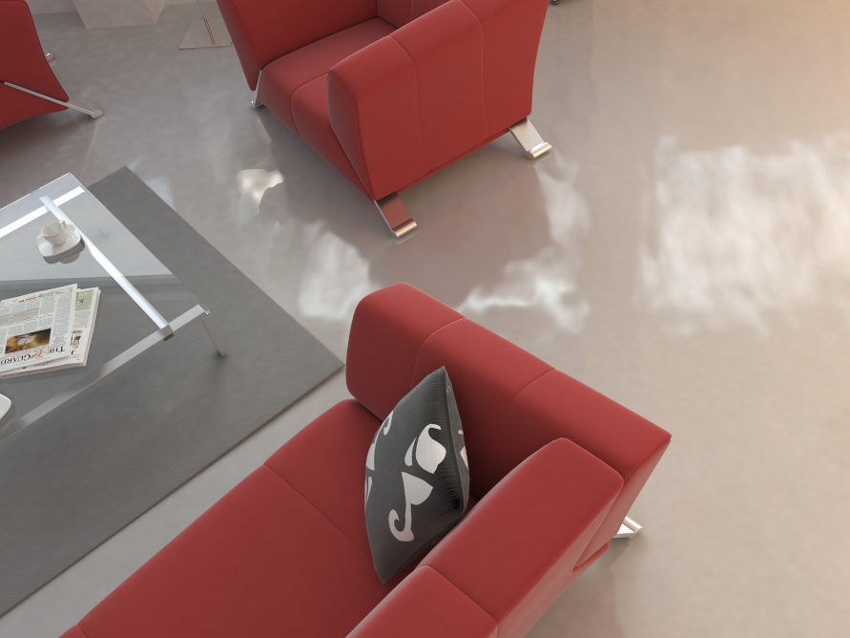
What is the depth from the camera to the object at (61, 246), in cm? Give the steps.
Opposite edges: (37, 248), (77, 229)
True size across the view ≈ 16.3 cm
Apparent size = √((77 − 37)² + (248 − 229)²) = 44 px
Focal length ≈ 850 px
Depth = focal length × true size ÷ apparent size = 850 × 16.3 ÷ 44 = 314.9 cm
